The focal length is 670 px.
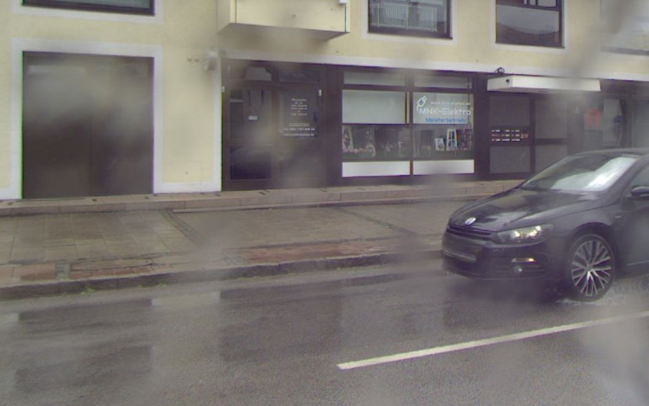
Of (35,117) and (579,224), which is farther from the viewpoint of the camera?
(35,117)

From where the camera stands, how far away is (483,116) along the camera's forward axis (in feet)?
53.4

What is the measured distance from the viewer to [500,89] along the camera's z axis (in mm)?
16342

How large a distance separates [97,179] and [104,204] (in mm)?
1312

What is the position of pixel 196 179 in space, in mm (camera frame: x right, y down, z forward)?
(-2516, -489, 14170)

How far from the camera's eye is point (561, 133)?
17.2m

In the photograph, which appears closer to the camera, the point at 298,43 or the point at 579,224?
the point at 579,224

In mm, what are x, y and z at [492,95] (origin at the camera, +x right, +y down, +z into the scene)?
(4171, -2550, 16184)

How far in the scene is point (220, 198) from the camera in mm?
13155

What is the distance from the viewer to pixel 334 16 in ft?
44.2

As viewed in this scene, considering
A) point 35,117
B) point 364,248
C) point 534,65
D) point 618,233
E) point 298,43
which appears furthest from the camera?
point 534,65

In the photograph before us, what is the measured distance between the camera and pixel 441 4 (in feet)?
52.7

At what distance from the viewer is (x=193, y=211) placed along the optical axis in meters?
12.3

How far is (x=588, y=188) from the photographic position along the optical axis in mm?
6313

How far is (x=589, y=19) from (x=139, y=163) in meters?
12.0

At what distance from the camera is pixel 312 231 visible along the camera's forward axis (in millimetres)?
10140

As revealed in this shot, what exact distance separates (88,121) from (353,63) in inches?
216

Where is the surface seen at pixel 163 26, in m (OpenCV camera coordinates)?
(-3.13, -3.37, 13.66)

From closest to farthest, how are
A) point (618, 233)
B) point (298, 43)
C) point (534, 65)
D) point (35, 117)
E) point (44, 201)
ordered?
point (618, 233) < point (44, 201) < point (35, 117) < point (298, 43) < point (534, 65)

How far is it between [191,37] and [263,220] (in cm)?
473

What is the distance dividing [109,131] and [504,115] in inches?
356

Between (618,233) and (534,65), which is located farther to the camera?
(534,65)

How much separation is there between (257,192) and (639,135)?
69.7 feet
